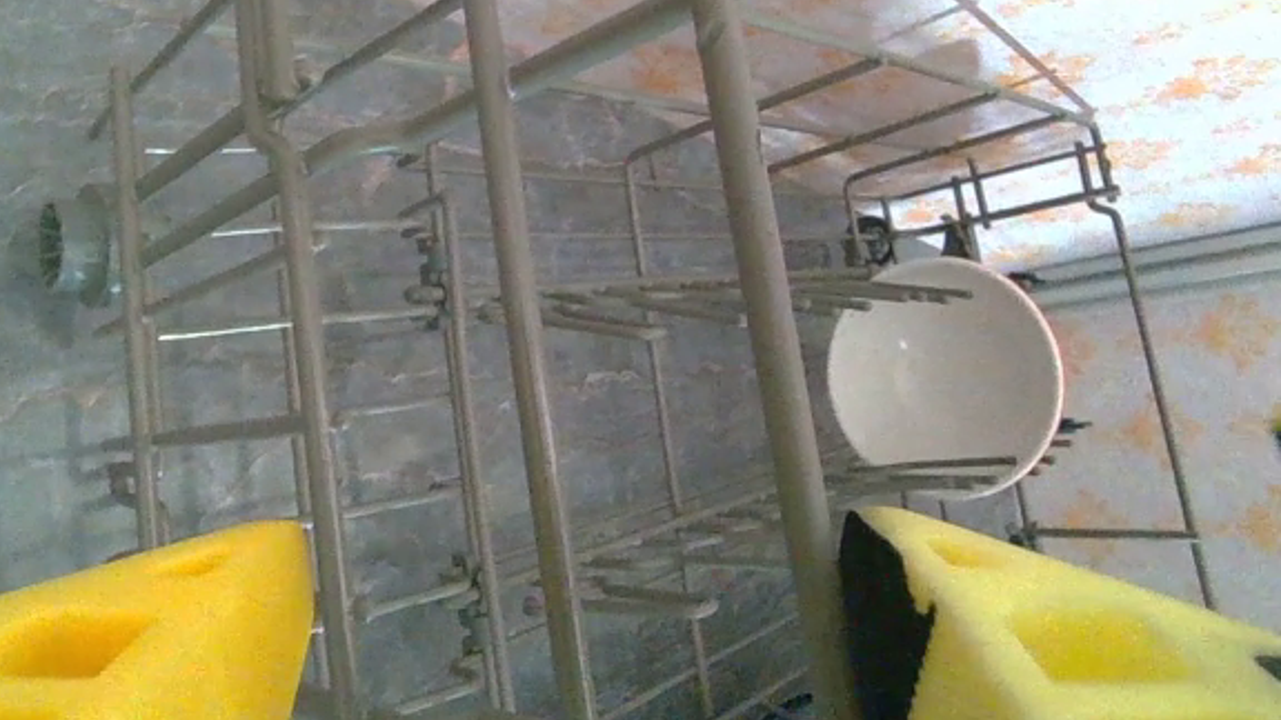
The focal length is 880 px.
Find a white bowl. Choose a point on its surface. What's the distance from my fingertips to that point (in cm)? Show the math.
Where the fingertips would meet: at (569, 561), depth ≈ 9.4 cm
White bowl: at (948, 376), depth ≈ 42.9 cm
Forward = object depth − fingertip depth = 42.9 − 9.4 = 33.5 cm
Right of the fingertips ≈ 19.1 cm
Down from the fingertips ≈ 3.4 cm
Distance = √(forward² + right² + down²) = √(33.5² + 19.1² + 3.4²) = 38.7 cm
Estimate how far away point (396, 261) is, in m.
0.35
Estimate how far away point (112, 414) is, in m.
0.27
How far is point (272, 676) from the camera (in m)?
0.09
